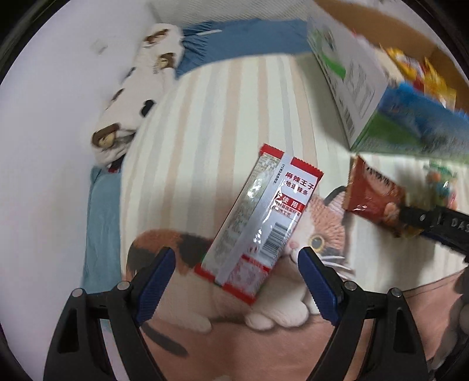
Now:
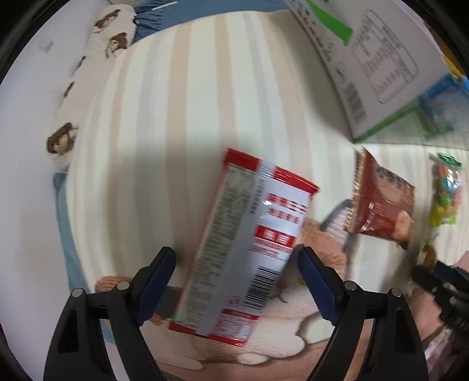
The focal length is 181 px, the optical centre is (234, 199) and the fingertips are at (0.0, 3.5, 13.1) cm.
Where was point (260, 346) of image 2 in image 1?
[268, 306]
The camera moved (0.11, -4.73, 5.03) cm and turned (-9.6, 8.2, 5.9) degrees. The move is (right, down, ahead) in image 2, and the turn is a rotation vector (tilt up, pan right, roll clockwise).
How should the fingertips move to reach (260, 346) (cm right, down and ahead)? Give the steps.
In image 1: (268, 306)
Lens distortion: too large to triangulate
Estimated depth ~ 10.5 cm
Right of the camera ~ 2.0 cm
Down from the camera ~ 11.5 cm
From the fingertips = (right, down, depth) - fingertips = (2.0, 11.5, 10.5) - (0.0, 3.5, 13.1) = (2.0, 8.0, -2.6) cm
Between the fingers? no
